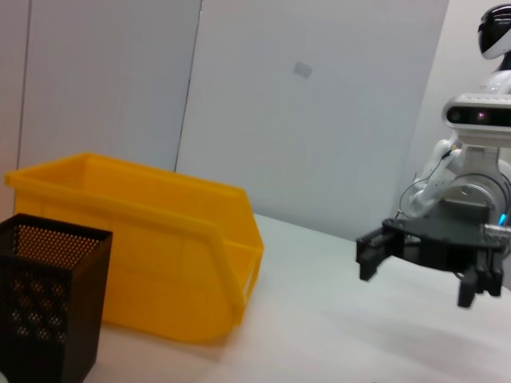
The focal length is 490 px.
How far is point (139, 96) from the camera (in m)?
0.739
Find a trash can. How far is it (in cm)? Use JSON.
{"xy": [144, 238], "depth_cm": 40.8}
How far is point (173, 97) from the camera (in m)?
0.852
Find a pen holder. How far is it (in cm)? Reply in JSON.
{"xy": [48, 295], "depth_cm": 29.9}
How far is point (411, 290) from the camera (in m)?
0.667
